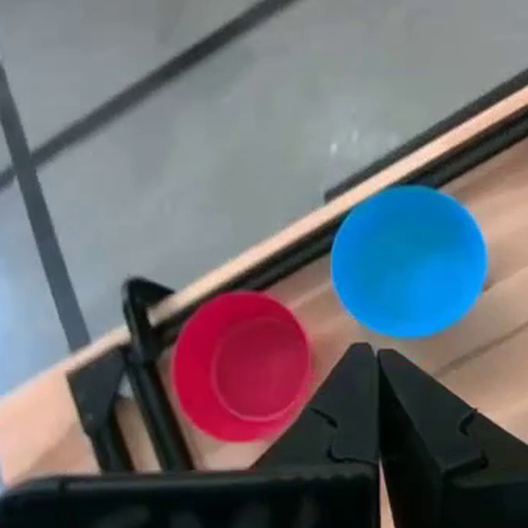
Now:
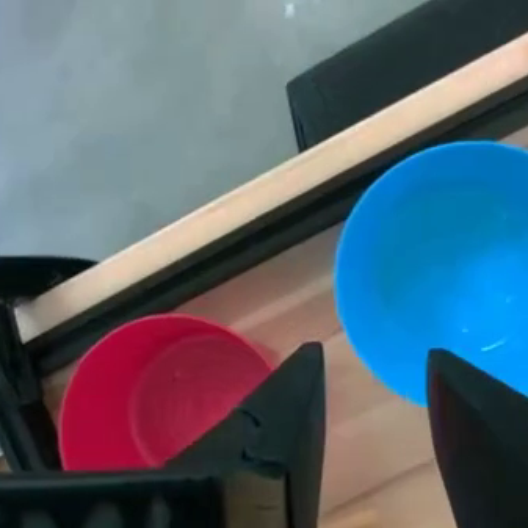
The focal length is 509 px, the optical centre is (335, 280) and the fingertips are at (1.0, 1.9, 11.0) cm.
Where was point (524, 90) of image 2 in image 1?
[442, 161]
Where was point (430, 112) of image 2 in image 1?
[389, 179]
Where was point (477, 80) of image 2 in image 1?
[415, 159]
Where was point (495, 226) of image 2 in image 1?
[422, 241]
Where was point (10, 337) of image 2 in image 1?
[144, 322]
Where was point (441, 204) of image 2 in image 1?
[394, 227]
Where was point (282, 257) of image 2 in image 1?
[311, 266]
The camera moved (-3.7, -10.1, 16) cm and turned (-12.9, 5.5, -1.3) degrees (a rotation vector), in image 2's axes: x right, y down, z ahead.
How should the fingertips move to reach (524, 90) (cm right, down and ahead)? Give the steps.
Match in image 1: (442, 161)
Lens distortion: small
Corrected for the turn = (442, 161) rotated by (12.9, -5.5, 1.3) degrees = (402, 36)
Disparity in x = 402 - 524 = -122 px
Pixels from centre = 402 - 335 = 67 px
Depth = (focal length · move right - pixels from centre · move ahead) / disparity = (509 · (-3.7) - 67 · 16) / (-122) = (-1883.3 - 1072) / (-122) = -2955.3 / (-122) = 24.2 cm
Right of the camera = (x - centre x) · depth / focal length = (524 - 335) · 24.2 / 509 = 9.0 cm
Down from the camera = (y - centre y) · depth / focal length = (90 - 280) · 24.2 / 509 = -9.0 cm
From the fingertips = (right, down, depth) - fingertips = (9.0, -9.0, 24.2) - (1.0, 1.9, 11.0) = (8.0, -10.9, 13.2) cm
If I closed now, would that point be between the fingertips? no
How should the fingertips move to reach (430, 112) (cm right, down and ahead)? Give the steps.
Match in image 1: (389, 179)
Lens distortion: small
Corrected for the turn = (389, 179) rotated by (12.9, -5.5, 1.3) degrees = (346, 54)
Disparity in x = 346 - 430 = -84 px
Pixels from centre = 346 - 335 = 11 px
Depth = (focal length · move right - pixels from centre · move ahead) / disparity = (509 · (-3.7) - 11 · 16) / (-84) = (-1883.3 - 176) / (-84) = -2059.3 / (-84) = 24.5 cm
Right of the camera = (x - centre x) · depth / focal length = (430 - 335) · 24.5 / 509 = 4.6 cm
Down from the camera = (y - centre y) · depth / focal length = (112 - 280) · 24.5 / 509 = -8.1 cm
From the fingertips = (right, down, depth) - fingertips = (4.6, -8.1, 24.5) - (1.0, 1.9, 11.0) = (3.6, -10.0, 13.5) cm
If I closed now, would that point be between the fingertips? no
